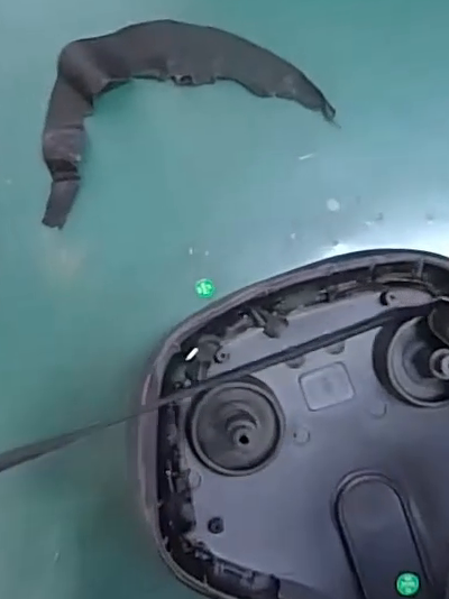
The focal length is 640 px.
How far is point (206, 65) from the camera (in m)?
0.337
